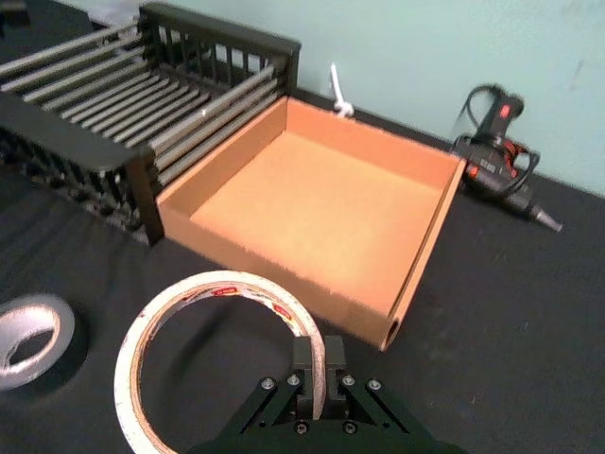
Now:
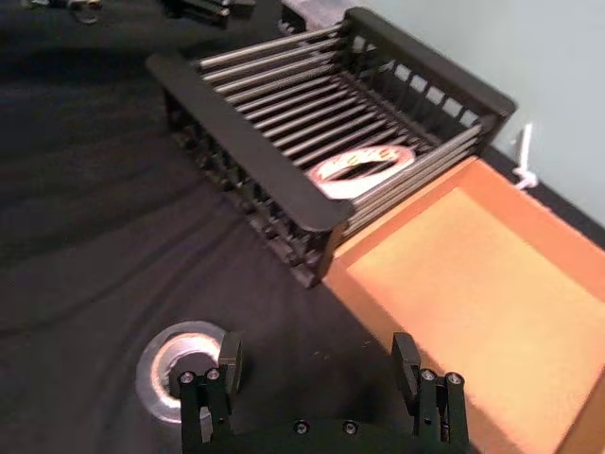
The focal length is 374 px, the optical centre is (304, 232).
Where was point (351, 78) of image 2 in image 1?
[169, 68]
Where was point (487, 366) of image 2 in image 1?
[328, 256]
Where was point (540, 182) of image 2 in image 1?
[355, 108]
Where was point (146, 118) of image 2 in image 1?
out of view
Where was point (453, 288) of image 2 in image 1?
[290, 207]
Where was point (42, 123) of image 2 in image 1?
out of view
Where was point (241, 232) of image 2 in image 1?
[77, 219]
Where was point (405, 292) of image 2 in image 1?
[245, 222]
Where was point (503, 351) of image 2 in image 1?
[341, 241]
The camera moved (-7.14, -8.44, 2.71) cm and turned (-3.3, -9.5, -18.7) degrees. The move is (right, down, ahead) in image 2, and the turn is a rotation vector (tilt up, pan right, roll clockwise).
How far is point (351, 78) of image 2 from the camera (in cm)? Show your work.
In image 1: (169, 68)
Lens distortion: small
With the camera's turn undone = (169, 68) rotated by (3.3, 9.5, 18.7) degrees = (294, 23)
Parallax in x = 294 - 351 = -57 px
Pixels from centre = 294 - 304 = -10 px
Depth = (focal length * move right - pixels from centre * move ahead) / parallax = (374 * (-7.14) - (-10) * 2.71) / (-57) = (-2670.36 - (-27.1)) / (-57) = -2643.26 / (-57) = 46.4 cm
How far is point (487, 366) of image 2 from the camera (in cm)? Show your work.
In image 1: (328, 256)
Lens distortion: small
With the camera's turn undone = (328, 256) rotated by (3.3, 9.5, 18.7) degrees = (385, 252)
Parallax in y = 252 - 366 = -114 px
Pixels from centre = 252 - 232 = 20 px
Depth = (focal length * move down - pixels from centre * move ahead) / parallax = (374 * (-8.44) - 20 * 2.71) / (-114) = (-3156.56 - 54.2) / (-114) = -3210.76 / (-114) = 28.2 cm
